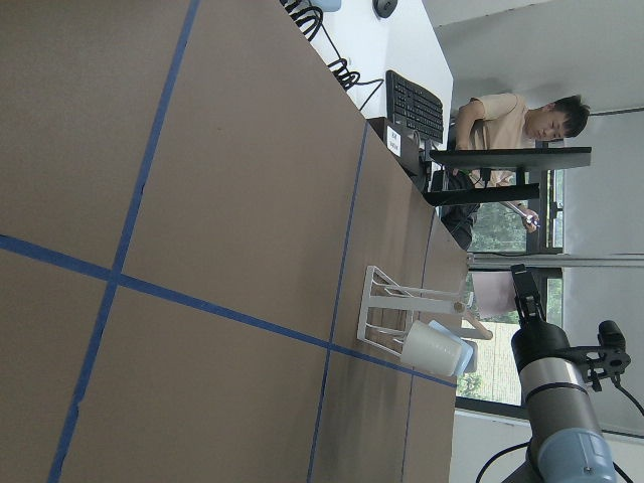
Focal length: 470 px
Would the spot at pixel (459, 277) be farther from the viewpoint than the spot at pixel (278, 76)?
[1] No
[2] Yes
2

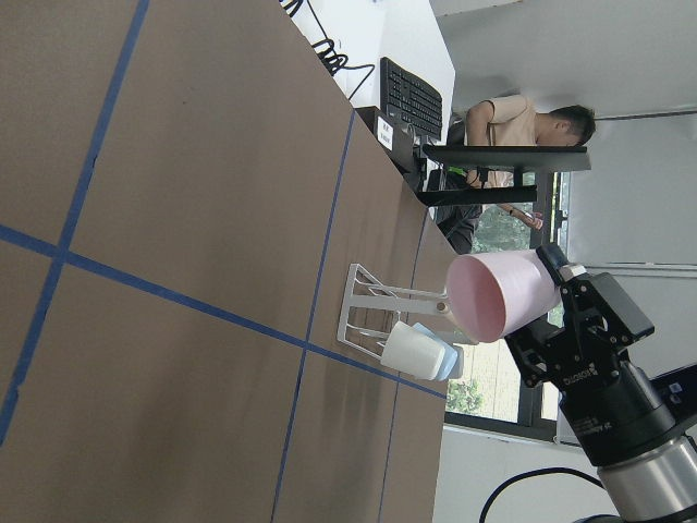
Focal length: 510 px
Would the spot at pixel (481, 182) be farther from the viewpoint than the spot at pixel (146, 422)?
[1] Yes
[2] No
1

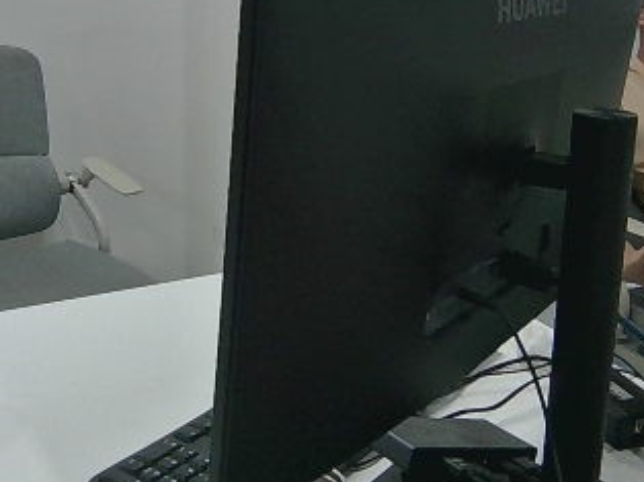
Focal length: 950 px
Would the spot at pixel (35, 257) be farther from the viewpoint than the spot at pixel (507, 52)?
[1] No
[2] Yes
2

